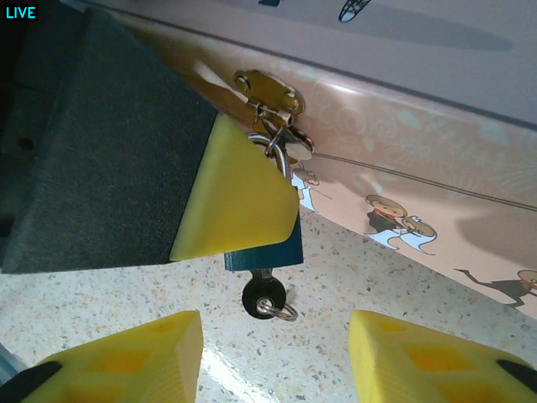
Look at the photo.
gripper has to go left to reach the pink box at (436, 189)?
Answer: no
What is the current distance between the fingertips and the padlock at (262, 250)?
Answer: 0.9 inches
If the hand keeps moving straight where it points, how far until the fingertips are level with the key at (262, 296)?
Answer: 0.5 inches
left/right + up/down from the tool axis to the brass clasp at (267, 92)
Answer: left: 0.1 inches and up: 2.4 inches
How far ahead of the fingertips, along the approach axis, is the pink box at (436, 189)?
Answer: 0.5 inches
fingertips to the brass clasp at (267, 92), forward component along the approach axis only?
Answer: 1.0 inches
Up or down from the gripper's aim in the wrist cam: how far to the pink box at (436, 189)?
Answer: up: 1.5 inches
